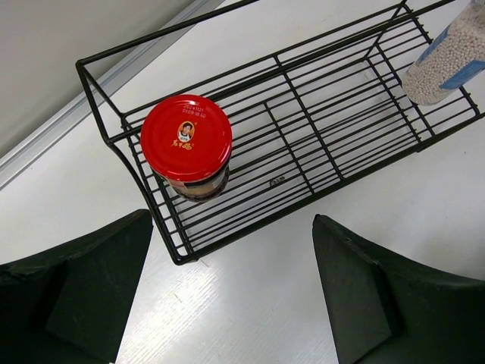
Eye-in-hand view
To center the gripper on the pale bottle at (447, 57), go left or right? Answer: right
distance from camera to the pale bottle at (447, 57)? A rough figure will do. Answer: approx. 0.31 m
